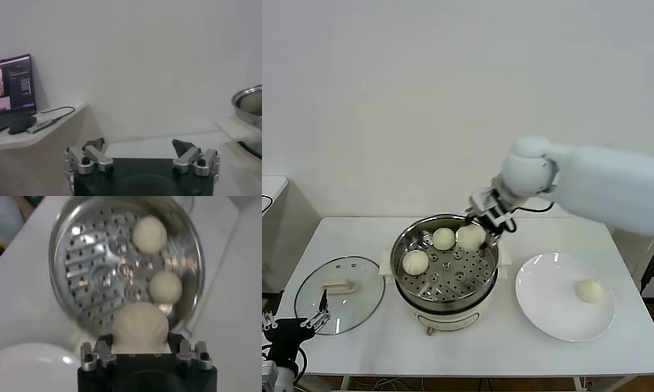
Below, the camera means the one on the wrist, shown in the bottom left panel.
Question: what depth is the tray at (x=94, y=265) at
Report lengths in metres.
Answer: 0.351 m.

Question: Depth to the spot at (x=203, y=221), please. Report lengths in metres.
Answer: Close to 0.666 m.

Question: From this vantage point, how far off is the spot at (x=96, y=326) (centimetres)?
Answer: Roughly 35.0 cm from the viewpoint.

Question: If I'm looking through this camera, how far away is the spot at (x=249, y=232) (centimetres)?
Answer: Around 66.3 cm.

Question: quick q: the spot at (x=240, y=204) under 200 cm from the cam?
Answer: Yes.

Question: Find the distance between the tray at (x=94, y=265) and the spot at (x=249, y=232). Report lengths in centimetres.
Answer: 63.6 cm

